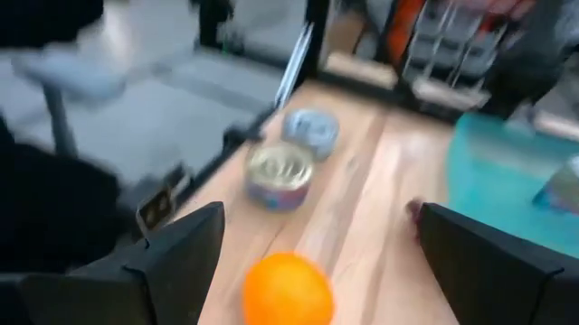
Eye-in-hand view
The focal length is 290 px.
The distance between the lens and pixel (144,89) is 6.6 ft.
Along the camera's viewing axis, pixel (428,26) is 6.8 ft out.
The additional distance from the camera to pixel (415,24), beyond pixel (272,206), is 5.8 ft.
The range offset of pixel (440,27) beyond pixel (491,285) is 6.5 ft.
